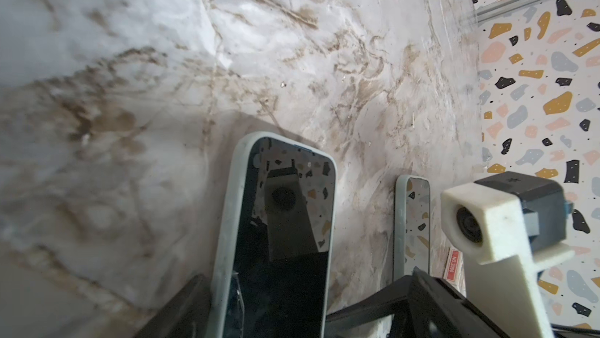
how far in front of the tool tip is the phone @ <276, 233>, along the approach 2.4 centimeters
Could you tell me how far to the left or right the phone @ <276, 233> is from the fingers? left by 1.6 centimeters
